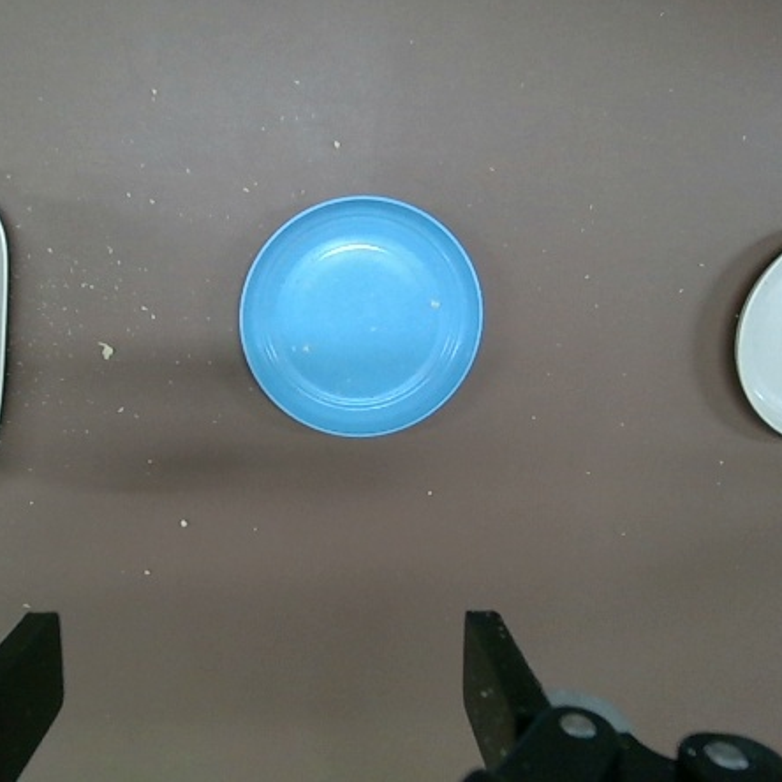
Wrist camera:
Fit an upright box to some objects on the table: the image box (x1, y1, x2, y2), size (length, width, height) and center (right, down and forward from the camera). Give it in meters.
- blue plate: [240, 196, 483, 437], [0.193, 0.193, 0.018], [-0.026, -0.060, 0.570] m

